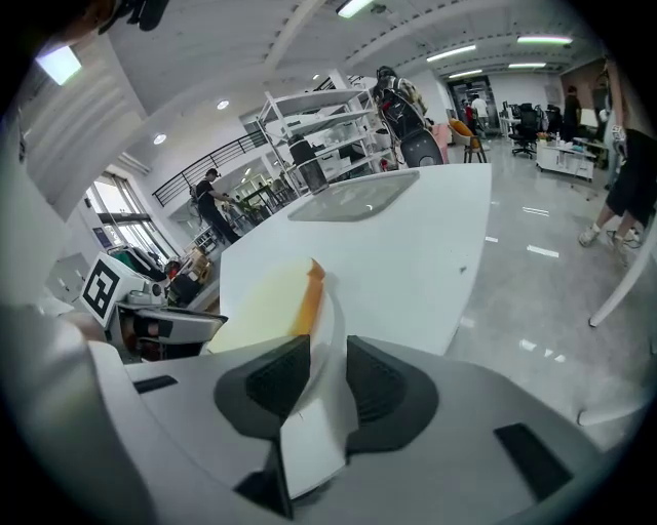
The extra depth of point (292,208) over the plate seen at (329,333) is 51.2 centimeters.
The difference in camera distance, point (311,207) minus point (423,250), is 31.5 centimeters.
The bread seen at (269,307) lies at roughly 12.6 centimeters from the camera.
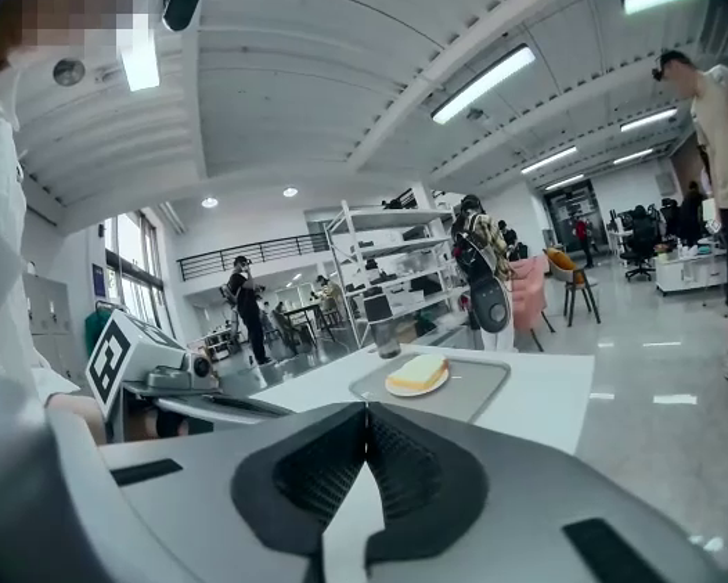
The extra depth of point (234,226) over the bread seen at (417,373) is 665.3 centimeters.
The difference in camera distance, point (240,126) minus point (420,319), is -112.6 centimeters.
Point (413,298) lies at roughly 258.8 centimeters from the camera.
